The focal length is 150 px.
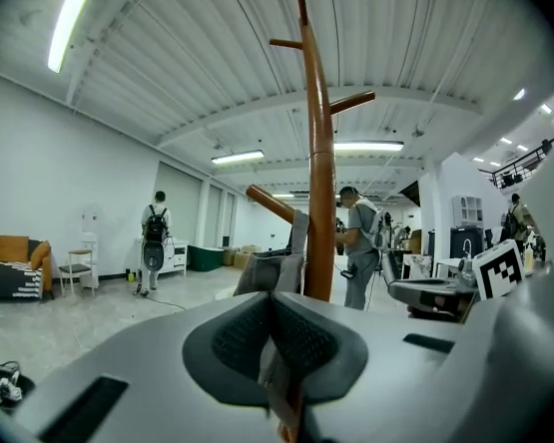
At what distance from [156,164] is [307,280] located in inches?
176.01

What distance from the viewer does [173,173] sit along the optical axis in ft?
12.03

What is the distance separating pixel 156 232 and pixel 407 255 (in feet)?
18.06

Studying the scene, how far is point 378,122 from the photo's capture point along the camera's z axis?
7.047 feet

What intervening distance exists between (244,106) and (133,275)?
3.94 meters

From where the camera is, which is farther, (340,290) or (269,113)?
(340,290)

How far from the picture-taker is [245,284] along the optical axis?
0.20 m

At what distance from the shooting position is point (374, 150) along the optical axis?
3.06 meters

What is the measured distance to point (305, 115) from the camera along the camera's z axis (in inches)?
88.90

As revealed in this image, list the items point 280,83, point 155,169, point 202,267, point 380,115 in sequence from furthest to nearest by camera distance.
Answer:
point 202,267 > point 155,169 > point 380,115 > point 280,83

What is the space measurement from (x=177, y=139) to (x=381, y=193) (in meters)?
6.74

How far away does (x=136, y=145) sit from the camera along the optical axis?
2.40m

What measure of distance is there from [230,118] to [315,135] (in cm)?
255.5

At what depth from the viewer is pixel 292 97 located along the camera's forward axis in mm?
1740

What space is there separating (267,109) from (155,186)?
10.995 feet

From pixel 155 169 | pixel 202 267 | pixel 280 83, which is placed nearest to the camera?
pixel 280 83

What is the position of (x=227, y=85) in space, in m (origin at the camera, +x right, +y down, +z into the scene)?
(-0.692, -1.957, 1.643)

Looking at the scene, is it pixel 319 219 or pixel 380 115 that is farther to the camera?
pixel 380 115

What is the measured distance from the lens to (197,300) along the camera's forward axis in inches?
88.33

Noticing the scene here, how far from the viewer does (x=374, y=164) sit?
11.144 feet

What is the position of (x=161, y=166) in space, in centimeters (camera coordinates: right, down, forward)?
(-307.2, -147.8, 325.6)

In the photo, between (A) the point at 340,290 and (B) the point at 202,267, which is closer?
(A) the point at 340,290

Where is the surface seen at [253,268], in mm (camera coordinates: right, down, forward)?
(-32, 64, 195)
